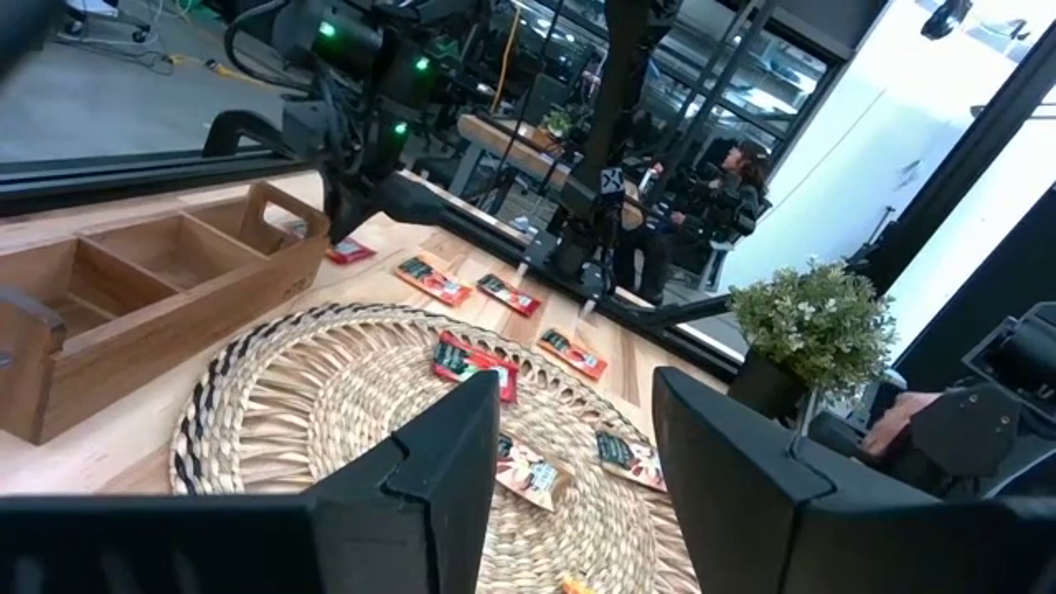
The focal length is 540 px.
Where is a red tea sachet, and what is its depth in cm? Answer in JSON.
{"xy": [588, 363], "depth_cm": 58.9}
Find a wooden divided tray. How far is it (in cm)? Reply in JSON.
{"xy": [126, 294], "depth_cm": 31.6}
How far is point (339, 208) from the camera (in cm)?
48.6
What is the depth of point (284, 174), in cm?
63.8
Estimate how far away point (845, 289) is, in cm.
57.9
